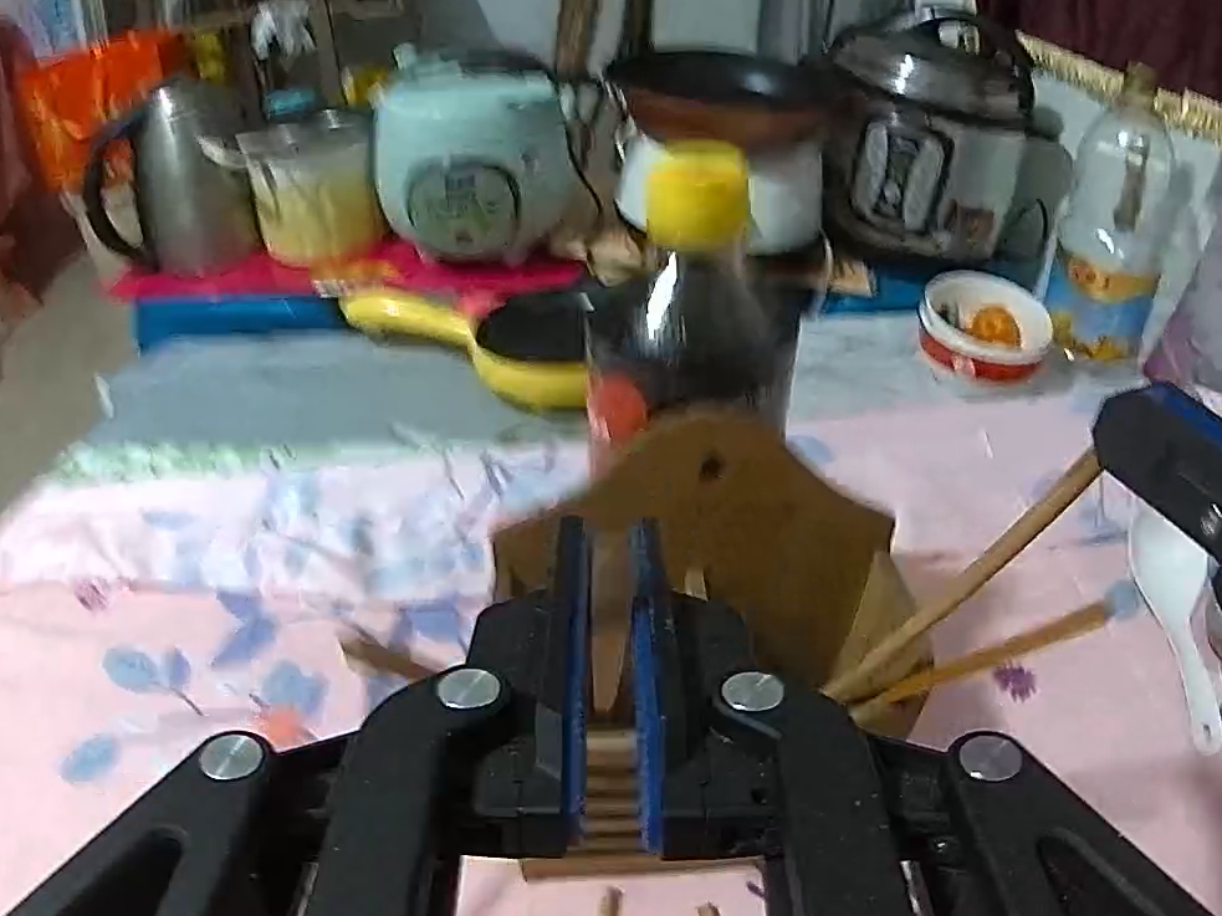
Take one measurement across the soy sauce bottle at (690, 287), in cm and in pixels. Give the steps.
True size ≈ 8.6 cm
Opposite edges: (688, 142), (693, 404)
Size in pixels = √((693 − 688)² + (404 − 142)²) = 262 px
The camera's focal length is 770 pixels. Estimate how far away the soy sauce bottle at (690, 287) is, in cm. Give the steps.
Depth = focal length × true size ÷ size in pixels = 770 × 8.6 ÷ 262 = 25.3 cm
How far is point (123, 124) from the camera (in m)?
0.712
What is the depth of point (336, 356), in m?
0.679
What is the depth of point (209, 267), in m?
0.812
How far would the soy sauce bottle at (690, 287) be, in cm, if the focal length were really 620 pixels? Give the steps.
Depth = focal length × true size ÷ size in pixels = 620 × 8.6 ÷ 262 = 20.4 cm
